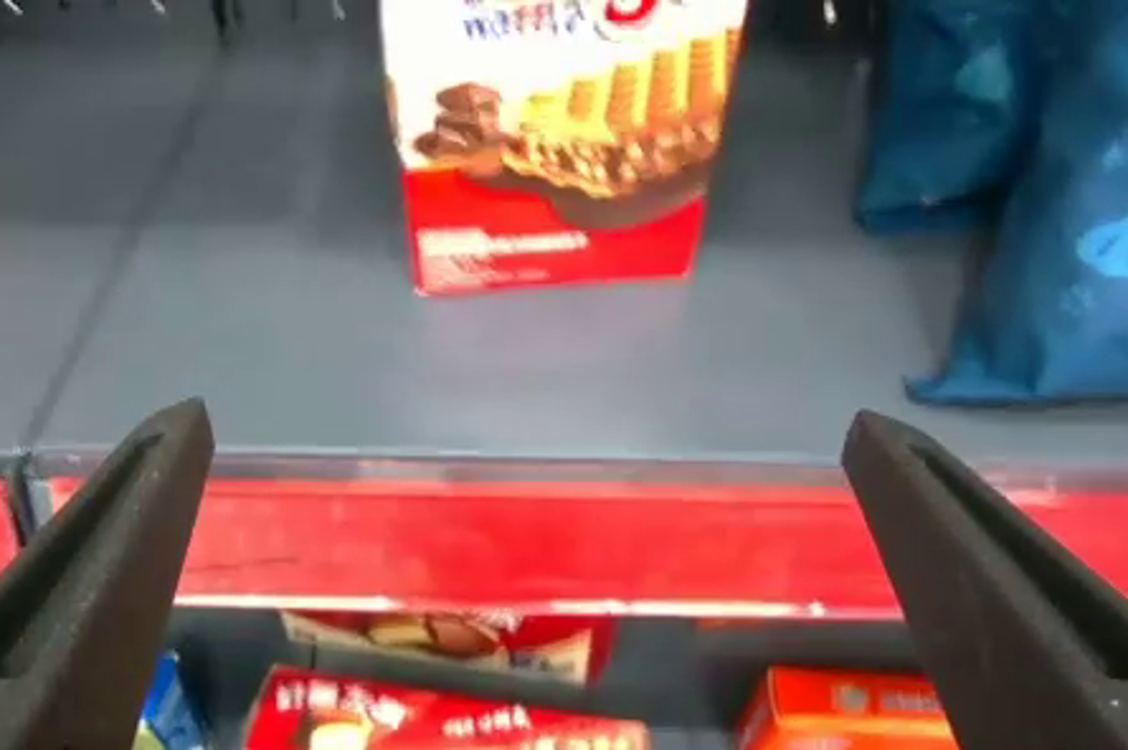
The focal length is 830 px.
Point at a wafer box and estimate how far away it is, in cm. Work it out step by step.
Pixel: (556, 127)
Endpoints: (396, 148), (721, 148)
Span in pixels = 721 - 396 = 325 px
True span ~ 10.2 cm
Depth = focal length * true span / span in pixels = 830 * 10.2 / 325 = 26.0 cm
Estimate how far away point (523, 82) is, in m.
0.24
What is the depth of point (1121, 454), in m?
0.24
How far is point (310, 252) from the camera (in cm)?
31.2
